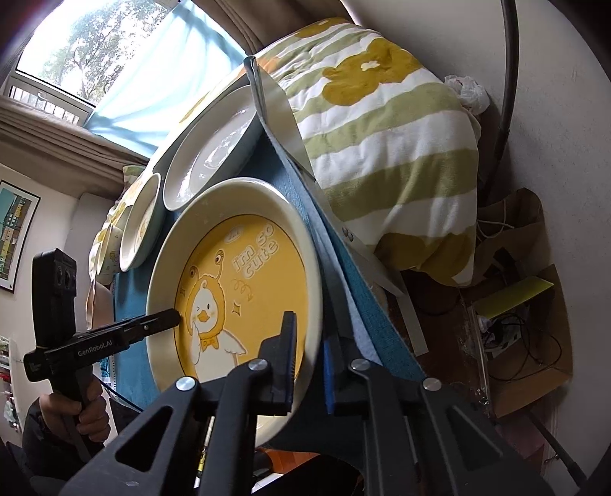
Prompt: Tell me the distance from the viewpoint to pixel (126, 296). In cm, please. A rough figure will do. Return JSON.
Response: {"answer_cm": 34}

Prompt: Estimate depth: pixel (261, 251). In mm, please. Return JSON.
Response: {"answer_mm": 160}

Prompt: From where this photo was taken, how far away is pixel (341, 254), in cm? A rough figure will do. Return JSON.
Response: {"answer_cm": 10}

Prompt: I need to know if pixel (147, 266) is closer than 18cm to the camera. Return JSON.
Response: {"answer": false}

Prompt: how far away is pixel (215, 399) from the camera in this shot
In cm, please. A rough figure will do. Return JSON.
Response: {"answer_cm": 6}

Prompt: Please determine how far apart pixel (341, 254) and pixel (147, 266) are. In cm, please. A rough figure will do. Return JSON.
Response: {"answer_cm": 33}

